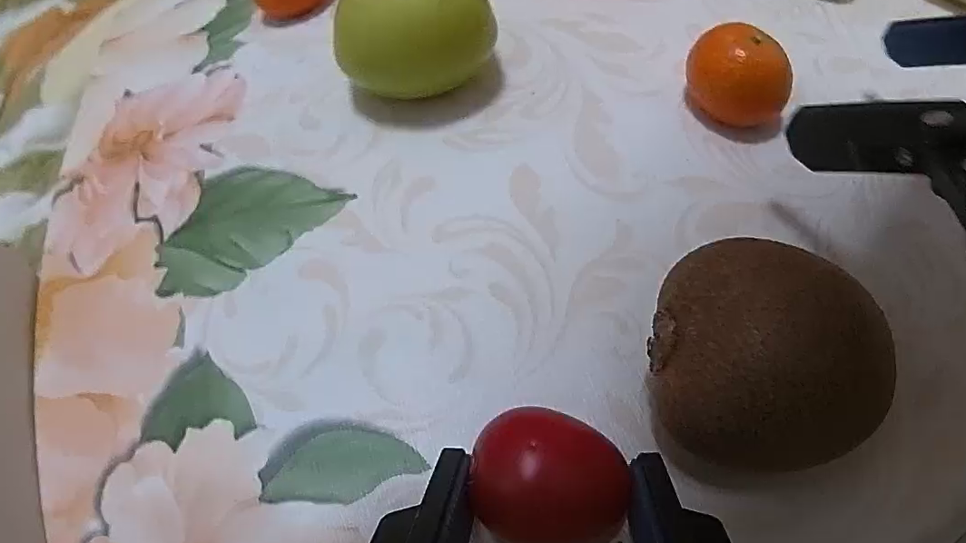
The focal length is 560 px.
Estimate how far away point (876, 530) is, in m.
0.122
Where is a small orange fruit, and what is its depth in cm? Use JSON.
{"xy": [740, 77], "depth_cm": 16.0}
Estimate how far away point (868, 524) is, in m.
0.123
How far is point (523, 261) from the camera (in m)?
0.153
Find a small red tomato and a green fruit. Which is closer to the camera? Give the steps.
Small red tomato: at (548, 483), depth ≈ 10.4 cm
Green fruit: at (412, 20), depth ≈ 14.4 cm
Compare the depths: 10.4 < 14.4
Closer: small red tomato
